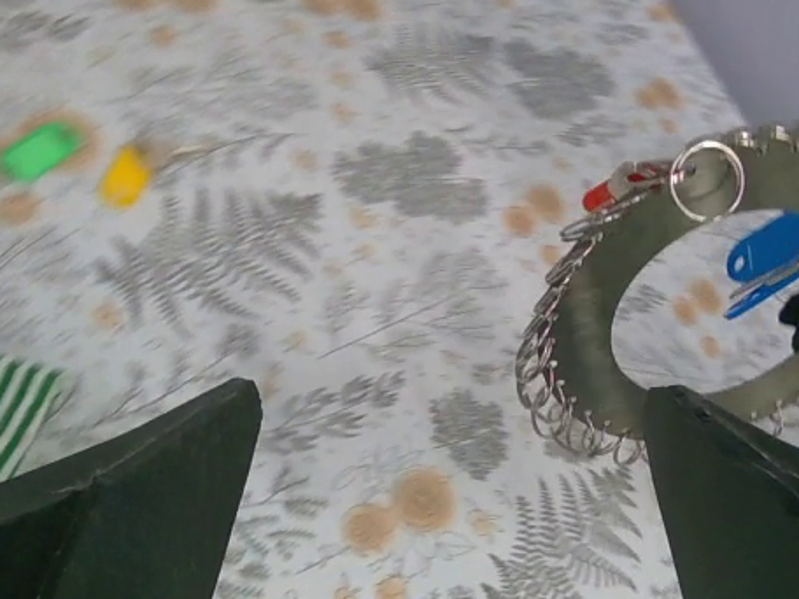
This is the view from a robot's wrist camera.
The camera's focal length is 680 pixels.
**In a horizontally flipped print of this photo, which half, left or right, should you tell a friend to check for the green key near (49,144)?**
Right

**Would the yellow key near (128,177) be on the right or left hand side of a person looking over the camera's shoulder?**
Left

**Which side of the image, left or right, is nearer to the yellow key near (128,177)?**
Left

